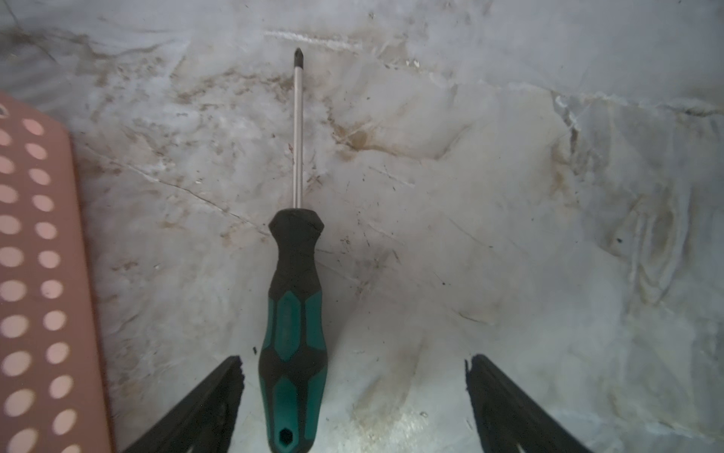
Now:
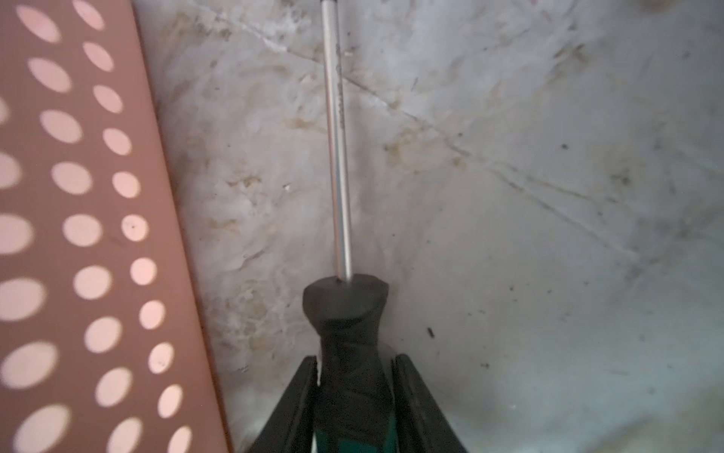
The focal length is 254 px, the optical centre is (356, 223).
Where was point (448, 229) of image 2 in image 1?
[261, 280]
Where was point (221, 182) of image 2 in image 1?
[107, 269]
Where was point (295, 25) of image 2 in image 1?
[165, 166]
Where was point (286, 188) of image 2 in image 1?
[156, 267]
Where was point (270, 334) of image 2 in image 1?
[140, 378]
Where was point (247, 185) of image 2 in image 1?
[127, 268]
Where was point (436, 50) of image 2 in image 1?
[248, 179]
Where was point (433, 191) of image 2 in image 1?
[250, 258]
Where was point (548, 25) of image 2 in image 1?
[303, 166]
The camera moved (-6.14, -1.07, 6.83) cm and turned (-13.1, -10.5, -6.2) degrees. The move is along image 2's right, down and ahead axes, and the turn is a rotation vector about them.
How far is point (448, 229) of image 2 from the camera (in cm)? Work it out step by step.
Same point in image 1: (261, 280)
Lens distortion: small
Without the rotation = (261, 280) rotated by (13.1, 10.5, 6.2) degrees = (310, 212)
Parallax in x = 310 - 448 = -138 px
Pixels from centre = 310 - 356 = -46 px
Depth = (focal length · move right - pixels from centre · move ahead) / parallax = (254 · (-6.14) - (-46) · 6.83) / (-138) = (-1559.56 - (-314.18)) / (-138) = -1245.38 / (-138) = 9.0 cm
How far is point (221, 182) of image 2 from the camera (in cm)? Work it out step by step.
Same point in image 1: (107, 269)
Lens distortion: small
Without the rotation = (107, 269) rotated by (13.1, 10.5, 6.2) degrees = (186, 187)
Parallax in x = 186 - 221 = -35 px
Pixels from centre = 186 - 356 = -170 px
Depth = (focal length · move right - pixels from centre · move ahead) / parallax = (254 · (-6.14) - (-170) · 6.83) / (-35) = (-1559.56 - (-1161.1)) / (-35) = -398.46 / (-35) = 11.4 cm
